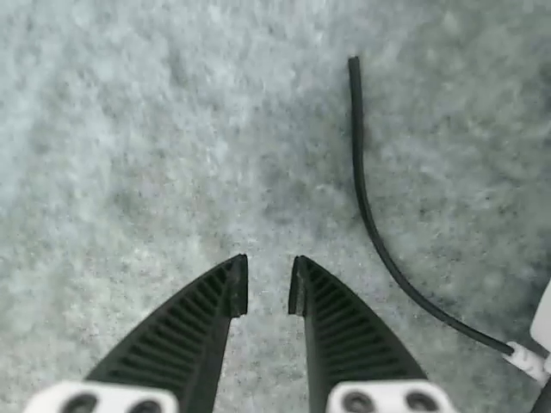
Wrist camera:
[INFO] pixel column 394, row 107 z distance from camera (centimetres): 14
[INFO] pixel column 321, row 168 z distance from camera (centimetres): 14
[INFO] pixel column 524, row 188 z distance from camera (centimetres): 14
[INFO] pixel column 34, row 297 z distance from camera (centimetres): 16
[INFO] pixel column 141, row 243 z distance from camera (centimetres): 15
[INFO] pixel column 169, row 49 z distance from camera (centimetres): 13
